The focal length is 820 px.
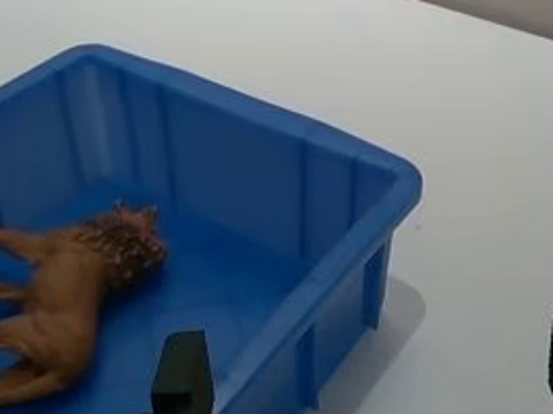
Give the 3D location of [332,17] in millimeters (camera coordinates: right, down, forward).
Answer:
(37, -127, 536)

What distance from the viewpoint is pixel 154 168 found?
386mm

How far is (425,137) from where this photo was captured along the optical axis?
44.2 cm

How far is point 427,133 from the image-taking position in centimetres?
44.3

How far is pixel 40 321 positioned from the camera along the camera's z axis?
31.0cm

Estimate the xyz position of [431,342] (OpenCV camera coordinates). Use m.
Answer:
(0.064, 0.055, 0.334)

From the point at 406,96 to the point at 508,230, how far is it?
4.74 inches

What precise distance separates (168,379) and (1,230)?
19.3 cm

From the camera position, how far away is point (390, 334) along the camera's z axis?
13.31 inches

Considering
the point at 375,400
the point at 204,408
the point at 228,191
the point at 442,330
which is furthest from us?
the point at 228,191

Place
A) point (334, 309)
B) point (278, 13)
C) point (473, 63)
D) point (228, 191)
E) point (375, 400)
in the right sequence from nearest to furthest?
point (334, 309), point (375, 400), point (228, 191), point (473, 63), point (278, 13)

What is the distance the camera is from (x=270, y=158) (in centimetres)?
33.9

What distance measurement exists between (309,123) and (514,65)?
220mm

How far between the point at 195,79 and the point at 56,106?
6.3 centimetres

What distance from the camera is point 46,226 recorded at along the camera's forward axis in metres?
0.378

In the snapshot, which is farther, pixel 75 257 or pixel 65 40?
pixel 65 40

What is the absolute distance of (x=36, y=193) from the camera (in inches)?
14.76

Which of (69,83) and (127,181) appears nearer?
(69,83)

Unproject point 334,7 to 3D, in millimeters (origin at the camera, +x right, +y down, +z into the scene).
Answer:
(40, -137, 548)

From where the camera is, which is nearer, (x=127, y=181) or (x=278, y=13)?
(x=127, y=181)

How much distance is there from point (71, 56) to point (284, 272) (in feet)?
0.439

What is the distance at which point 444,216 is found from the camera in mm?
393
